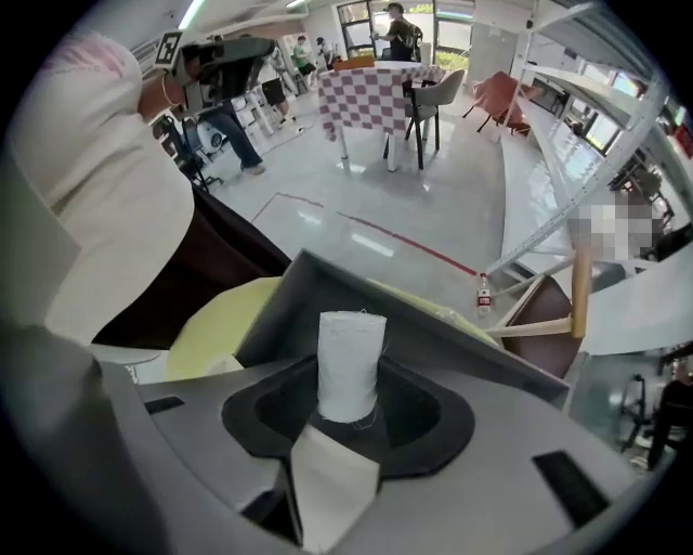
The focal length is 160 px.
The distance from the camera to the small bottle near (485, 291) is 74.5 centimeters.
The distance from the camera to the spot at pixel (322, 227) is 113.3 centimeters.
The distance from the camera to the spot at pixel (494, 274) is 75.5 centimeters.
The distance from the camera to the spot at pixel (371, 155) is 135.9 centimeters.
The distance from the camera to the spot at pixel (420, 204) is 107.1 centimeters.
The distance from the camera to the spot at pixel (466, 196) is 103.8 centimeters.
